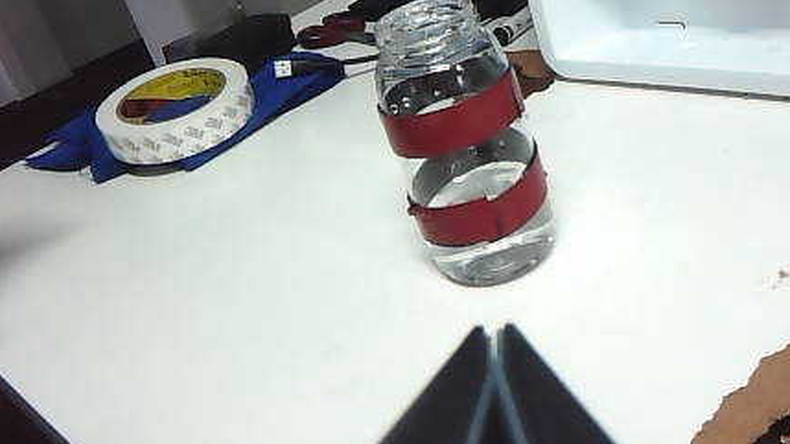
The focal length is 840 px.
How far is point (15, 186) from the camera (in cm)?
70.5
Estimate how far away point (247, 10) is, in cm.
221.7
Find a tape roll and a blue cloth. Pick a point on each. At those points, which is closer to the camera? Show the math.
Tape roll: at (139, 139), depth ≈ 63.2 cm
Blue cloth: at (81, 146), depth ≈ 70.9 cm
Comparison: 63.2 < 70.9
Closer: tape roll
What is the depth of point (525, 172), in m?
0.386
